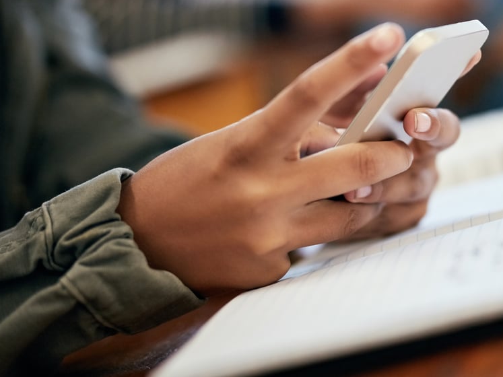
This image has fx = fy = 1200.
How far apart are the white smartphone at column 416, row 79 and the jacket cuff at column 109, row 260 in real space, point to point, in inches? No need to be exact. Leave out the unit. 6
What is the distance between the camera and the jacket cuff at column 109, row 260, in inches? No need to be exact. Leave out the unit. 21
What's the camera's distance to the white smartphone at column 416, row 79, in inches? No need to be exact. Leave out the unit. 21
